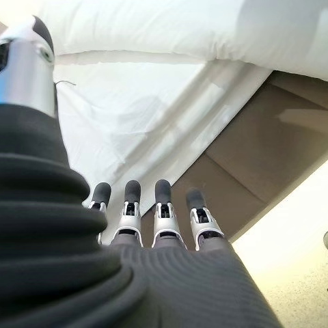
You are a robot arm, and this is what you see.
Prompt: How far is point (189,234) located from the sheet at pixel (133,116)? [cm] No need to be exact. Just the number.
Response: 30

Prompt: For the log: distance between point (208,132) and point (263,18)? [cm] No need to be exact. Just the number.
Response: 22

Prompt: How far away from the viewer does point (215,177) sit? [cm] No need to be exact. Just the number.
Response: 49

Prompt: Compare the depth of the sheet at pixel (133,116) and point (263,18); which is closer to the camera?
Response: point (263,18)

